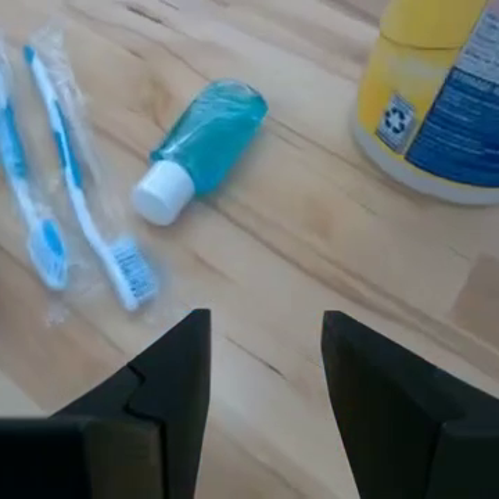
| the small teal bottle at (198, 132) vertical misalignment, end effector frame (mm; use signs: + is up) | 33 |
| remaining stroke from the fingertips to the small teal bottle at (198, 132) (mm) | 125 |
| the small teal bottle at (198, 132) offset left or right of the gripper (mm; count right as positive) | -23 |
